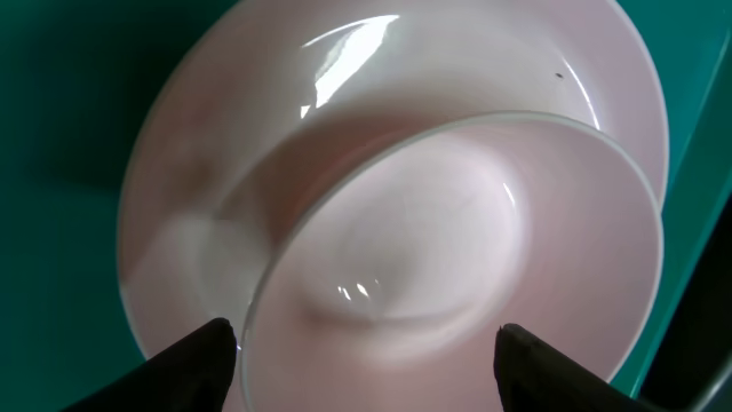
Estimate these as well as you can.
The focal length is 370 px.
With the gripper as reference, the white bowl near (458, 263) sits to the right.
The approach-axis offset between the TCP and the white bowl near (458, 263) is 54mm.
